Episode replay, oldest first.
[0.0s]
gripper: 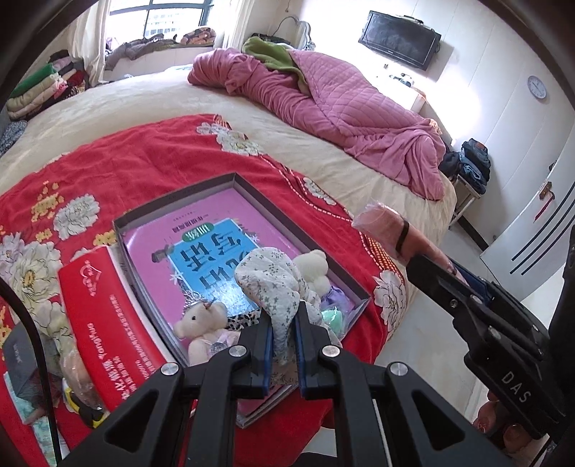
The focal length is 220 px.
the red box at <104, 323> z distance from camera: 0.126 m
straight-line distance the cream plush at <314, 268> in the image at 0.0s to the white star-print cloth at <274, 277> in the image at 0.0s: 0.160 m
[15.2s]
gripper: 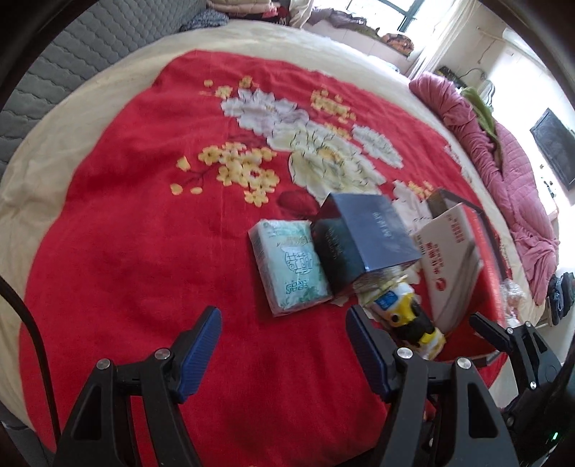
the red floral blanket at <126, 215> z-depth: 0.163 m
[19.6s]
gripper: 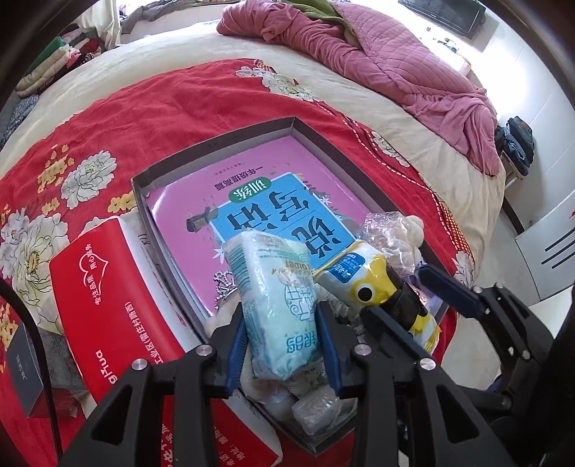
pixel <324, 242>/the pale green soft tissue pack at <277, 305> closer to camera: the pale green soft tissue pack at <277, 305>
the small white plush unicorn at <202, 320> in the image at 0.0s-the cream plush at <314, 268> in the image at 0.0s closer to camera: the small white plush unicorn
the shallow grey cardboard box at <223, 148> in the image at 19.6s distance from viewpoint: 0.236 m
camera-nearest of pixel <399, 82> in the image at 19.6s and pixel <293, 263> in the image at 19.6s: pixel <293, 263> in the image at 19.6s
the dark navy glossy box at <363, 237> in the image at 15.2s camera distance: 0.162 m
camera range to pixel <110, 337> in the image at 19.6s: 0.081 m
